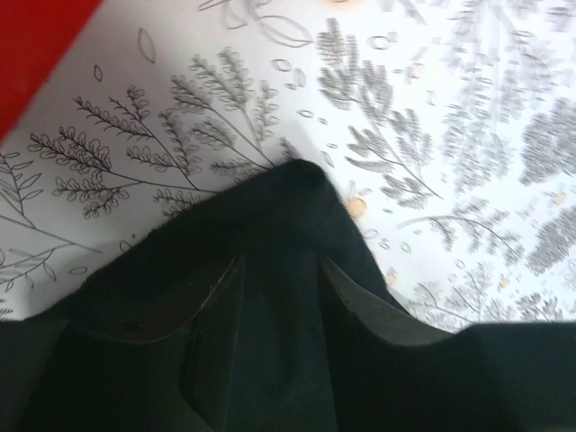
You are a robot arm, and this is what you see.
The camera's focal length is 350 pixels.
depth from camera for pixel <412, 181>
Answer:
About 0.182 meters.
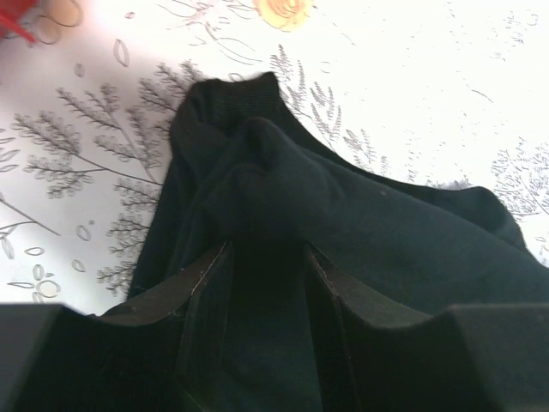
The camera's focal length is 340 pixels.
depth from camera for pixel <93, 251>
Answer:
About 0.147 meters.
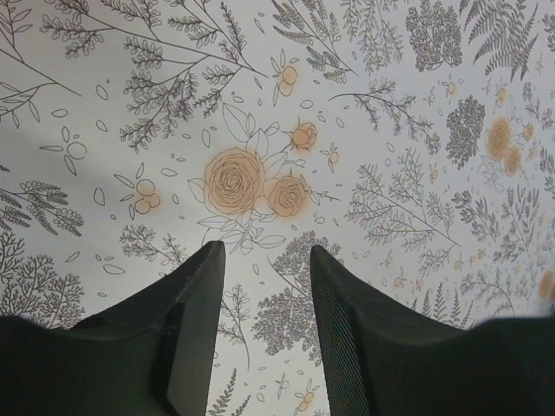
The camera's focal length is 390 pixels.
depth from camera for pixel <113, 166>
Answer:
About 0.187 meters.
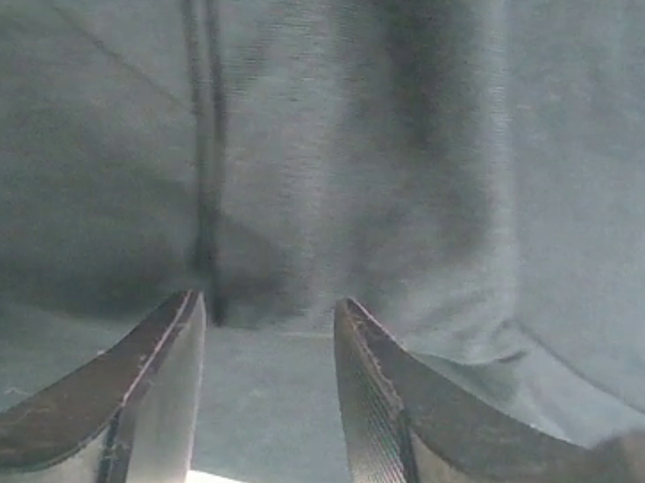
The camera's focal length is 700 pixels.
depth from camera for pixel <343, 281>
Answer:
About 0.171 meters.
